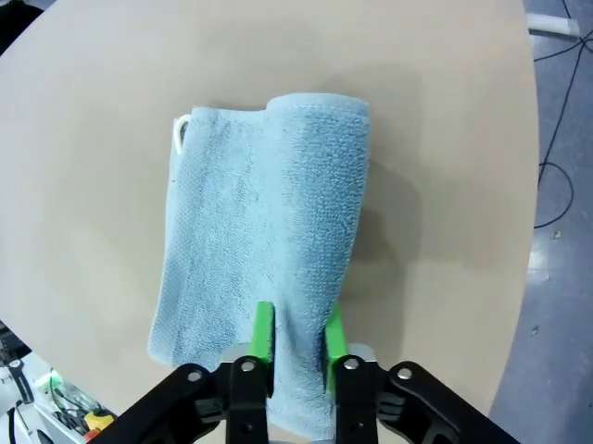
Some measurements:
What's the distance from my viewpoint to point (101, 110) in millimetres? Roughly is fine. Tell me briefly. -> Judging by eye, point (101, 110) is 278mm from the camera.
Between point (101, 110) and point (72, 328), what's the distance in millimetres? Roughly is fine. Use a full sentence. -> In the real scene, point (101, 110) and point (72, 328) are separated by 294mm, point to point.
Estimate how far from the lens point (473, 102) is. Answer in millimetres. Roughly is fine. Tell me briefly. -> From the viewpoint of this photo, point (473, 102) is 162mm away.
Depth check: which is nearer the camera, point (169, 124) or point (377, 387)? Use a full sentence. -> Of point (377, 387) and point (169, 124), the one nearer the lens is point (377, 387).
